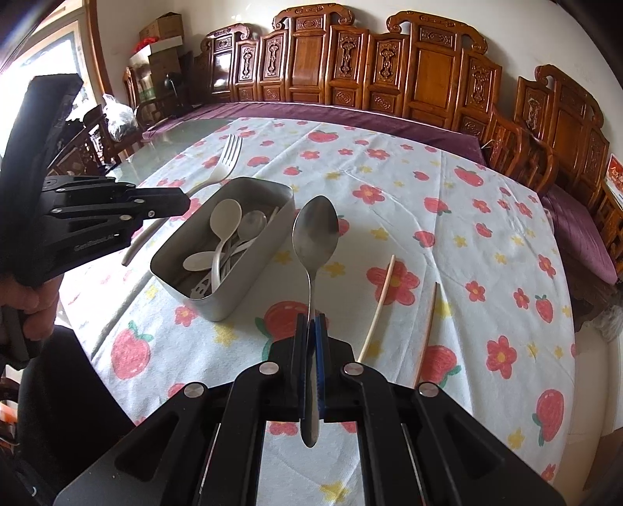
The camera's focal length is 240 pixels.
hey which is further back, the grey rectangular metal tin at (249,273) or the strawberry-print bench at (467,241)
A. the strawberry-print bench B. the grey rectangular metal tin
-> A
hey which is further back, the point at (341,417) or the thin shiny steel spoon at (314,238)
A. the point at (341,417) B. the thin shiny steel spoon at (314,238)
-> B
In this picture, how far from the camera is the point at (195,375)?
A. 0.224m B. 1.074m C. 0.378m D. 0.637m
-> A
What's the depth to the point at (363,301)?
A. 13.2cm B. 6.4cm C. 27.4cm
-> C
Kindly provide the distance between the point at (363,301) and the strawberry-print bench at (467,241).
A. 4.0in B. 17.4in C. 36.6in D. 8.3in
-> D
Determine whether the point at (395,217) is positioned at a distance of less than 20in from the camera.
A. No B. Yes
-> B
